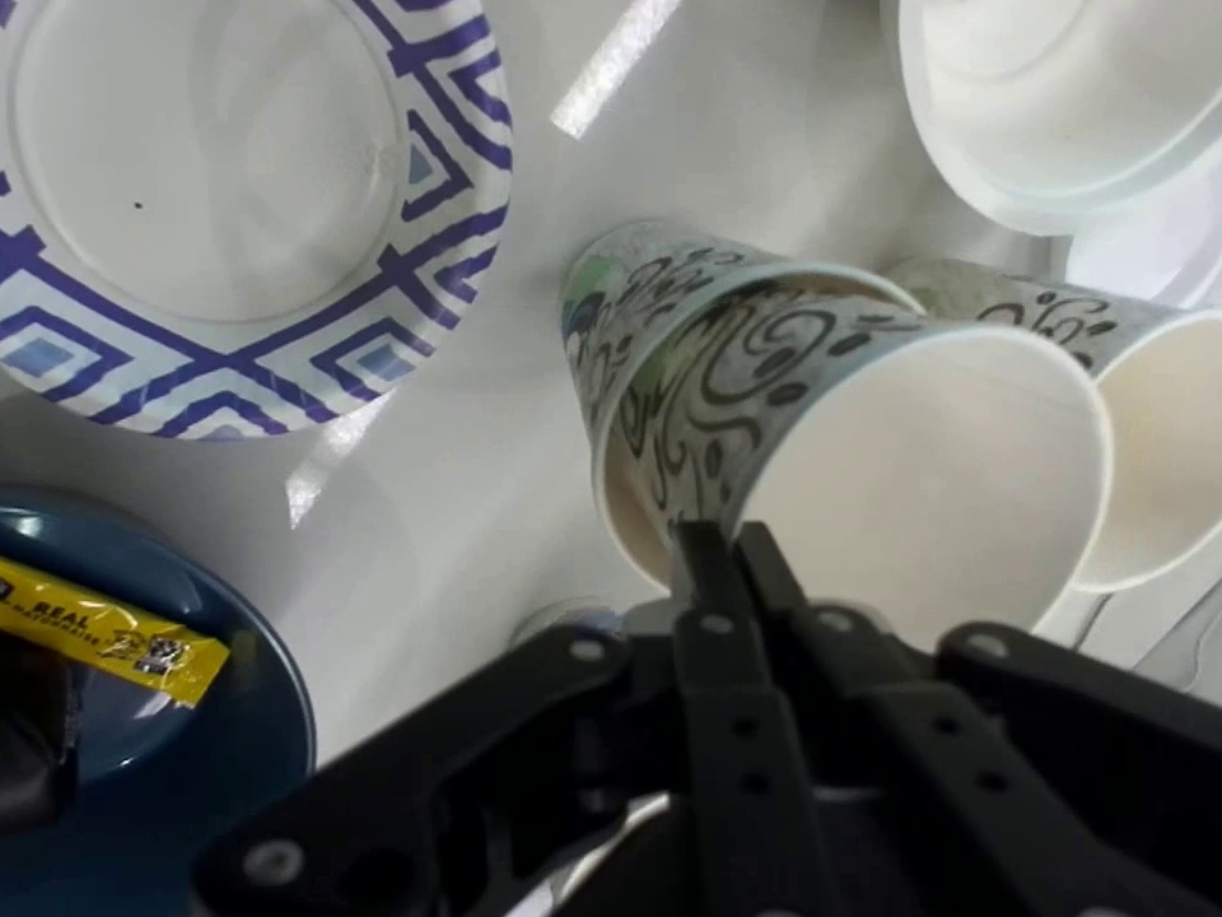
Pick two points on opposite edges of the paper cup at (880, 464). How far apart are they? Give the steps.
Real size ≈ 10.0 cm
Opposite edges: (623, 398), (1100, 522)
Size in pixels = √((1100 - 623)² + (522 - 398)²) = 493 px
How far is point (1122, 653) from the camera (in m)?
0.498
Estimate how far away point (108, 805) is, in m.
0.325
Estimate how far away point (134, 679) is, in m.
0.310
